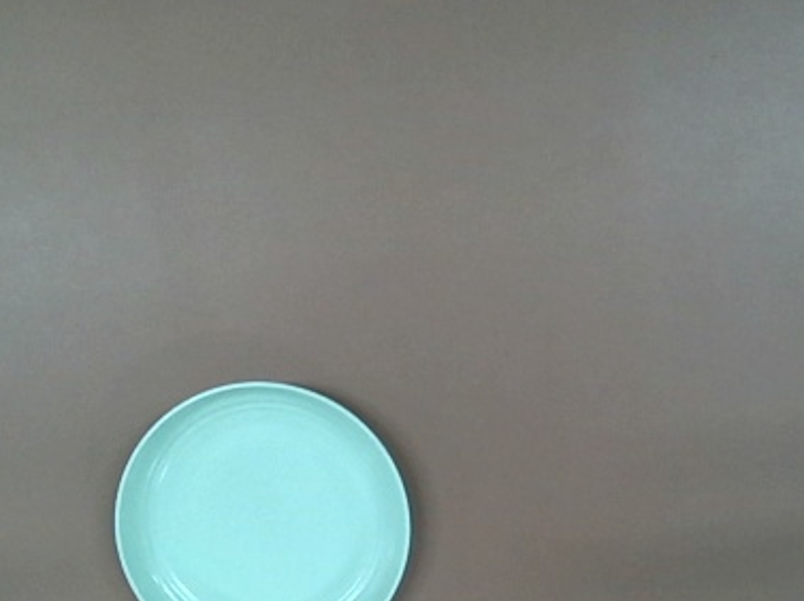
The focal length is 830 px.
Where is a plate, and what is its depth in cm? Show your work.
Position in the image: (261, 501)
Endpoints: (116, 524), (408, 524)
Size in pixels = 408 - 116 = 292 px
True size ≈ 19.9 cm
Distance from the camera = focal length · true size / size in pixels = 830 · 19.9 / 292 = 56.6 cm
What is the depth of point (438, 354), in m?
0.560
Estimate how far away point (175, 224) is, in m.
0.550
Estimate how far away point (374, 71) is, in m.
0.532
